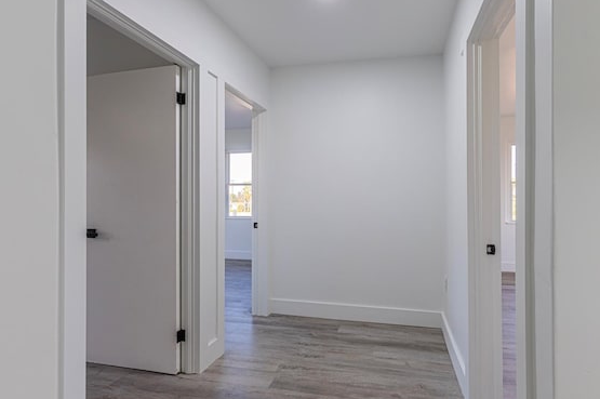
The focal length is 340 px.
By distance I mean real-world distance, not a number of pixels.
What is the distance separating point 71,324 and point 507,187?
609 centimetres

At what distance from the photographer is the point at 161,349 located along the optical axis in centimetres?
229

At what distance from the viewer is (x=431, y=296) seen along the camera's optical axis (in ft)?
10.2

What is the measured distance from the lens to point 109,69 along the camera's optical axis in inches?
98.7

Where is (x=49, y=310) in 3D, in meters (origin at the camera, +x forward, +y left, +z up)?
(0.34, 0.24, -0.11)

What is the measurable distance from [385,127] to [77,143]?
8.26 ft

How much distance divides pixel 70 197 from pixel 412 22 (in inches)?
98.2

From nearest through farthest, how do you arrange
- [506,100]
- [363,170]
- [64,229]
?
[64,229], [363,170], [506,100]

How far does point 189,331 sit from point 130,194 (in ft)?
3.29

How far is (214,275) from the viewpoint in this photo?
8.16 feet

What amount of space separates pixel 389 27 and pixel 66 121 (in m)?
2.30

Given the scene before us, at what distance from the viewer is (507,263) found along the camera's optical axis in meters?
5.59

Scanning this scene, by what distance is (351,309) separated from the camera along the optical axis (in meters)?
3.29

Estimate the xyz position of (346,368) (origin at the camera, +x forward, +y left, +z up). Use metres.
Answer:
(2.34, -0.32, -1.15)

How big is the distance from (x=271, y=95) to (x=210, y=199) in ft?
5.22

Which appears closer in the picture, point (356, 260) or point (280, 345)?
point (280, 345)

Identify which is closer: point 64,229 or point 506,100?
point 64,229

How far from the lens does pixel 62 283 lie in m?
1.38

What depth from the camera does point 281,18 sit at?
258 centimetres

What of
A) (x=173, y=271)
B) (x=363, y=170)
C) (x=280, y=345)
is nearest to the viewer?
(x=173, y=271)

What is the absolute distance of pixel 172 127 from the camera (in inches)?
89.3

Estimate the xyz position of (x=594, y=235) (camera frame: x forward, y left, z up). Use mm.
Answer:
(776, -679, -83)

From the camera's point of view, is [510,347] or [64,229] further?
[510,347]
